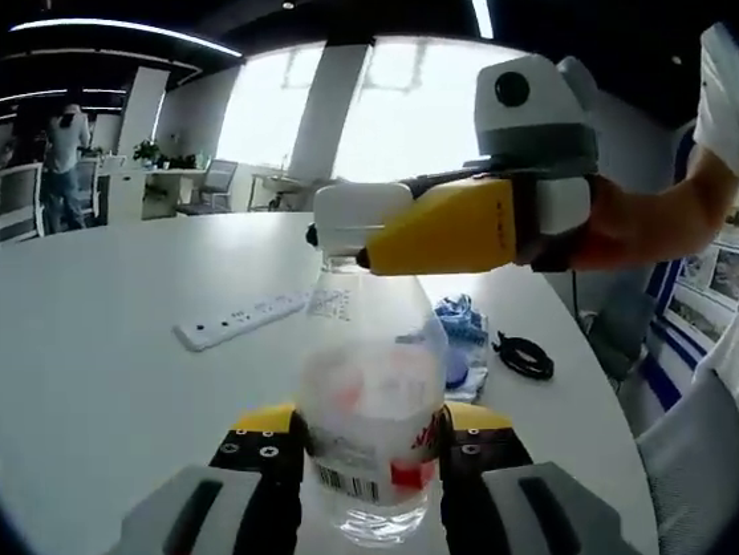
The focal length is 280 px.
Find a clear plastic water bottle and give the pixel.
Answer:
(370, 418)

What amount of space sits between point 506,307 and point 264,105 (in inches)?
156.52

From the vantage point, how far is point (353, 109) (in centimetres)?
263.0

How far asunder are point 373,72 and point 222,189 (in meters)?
2.069

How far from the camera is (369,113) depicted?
8.473 ft

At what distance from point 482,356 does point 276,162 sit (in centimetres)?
353.4

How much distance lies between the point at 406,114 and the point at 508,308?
244.6cm

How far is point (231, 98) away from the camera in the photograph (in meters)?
3.445

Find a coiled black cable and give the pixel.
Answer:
(523,355)

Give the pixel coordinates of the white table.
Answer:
[72,379]

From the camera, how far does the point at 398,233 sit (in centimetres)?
7.2

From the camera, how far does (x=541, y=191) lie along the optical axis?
8.2 cm

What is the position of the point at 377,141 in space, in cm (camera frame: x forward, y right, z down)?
(261.2, 7.9, -138.5)

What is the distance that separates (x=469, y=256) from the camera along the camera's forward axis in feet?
0.248

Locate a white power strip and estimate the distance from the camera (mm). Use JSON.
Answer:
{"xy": [238, 319], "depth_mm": 332}

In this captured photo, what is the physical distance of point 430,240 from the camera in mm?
73

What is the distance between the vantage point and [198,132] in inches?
150.80

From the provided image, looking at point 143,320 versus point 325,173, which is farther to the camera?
point 325,173

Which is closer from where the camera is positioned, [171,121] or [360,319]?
[360,319]

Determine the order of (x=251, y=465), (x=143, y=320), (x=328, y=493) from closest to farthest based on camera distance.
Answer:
(x=251, y=465) → (x=328, y=493) → (x=143, y=320)

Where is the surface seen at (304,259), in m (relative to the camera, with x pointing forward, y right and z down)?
(0.617, -0.146, -0.041)
